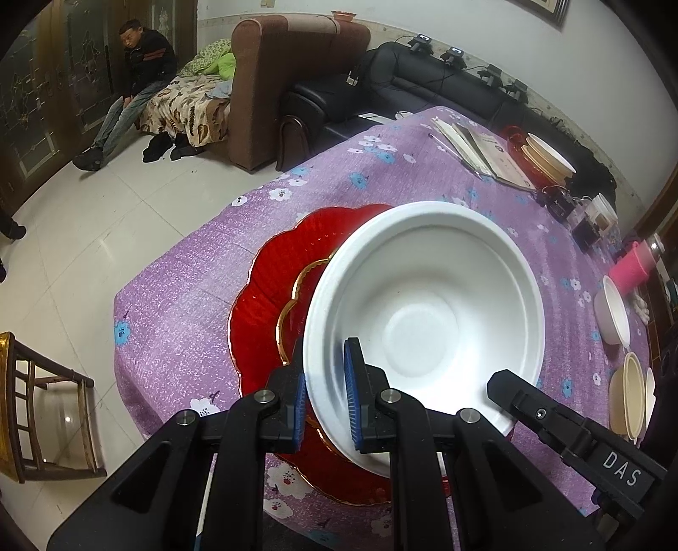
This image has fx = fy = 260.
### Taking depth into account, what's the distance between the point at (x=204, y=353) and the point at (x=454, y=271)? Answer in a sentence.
That's roughly 159 millimetres.

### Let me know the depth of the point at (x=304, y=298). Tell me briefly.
164 millimetres from the camera.

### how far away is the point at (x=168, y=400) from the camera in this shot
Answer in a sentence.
It's about 130 millimetres away.

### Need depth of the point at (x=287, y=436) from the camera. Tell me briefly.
63 millimetres or so.

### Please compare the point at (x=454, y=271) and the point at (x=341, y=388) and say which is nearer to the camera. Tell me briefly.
The point at (x=341, y=388), I think.

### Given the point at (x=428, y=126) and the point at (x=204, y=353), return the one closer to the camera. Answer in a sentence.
It looks like the point at (x=204, y=353) is nearer.

